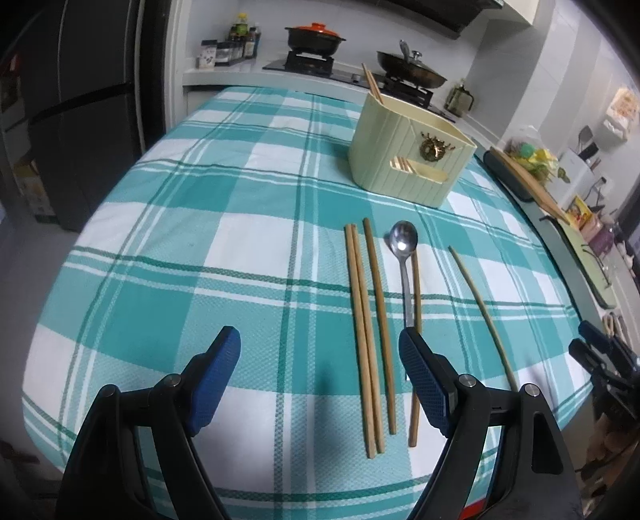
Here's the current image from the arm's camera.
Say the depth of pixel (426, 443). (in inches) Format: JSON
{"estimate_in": 5.7}
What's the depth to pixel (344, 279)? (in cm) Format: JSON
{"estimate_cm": 23.1}
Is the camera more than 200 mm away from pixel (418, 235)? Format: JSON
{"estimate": true}
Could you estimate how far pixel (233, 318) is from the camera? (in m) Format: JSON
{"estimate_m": 0.182}
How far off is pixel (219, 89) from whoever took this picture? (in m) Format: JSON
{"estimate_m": 0.592}
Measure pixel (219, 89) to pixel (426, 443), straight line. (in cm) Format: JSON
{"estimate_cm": 92.2}
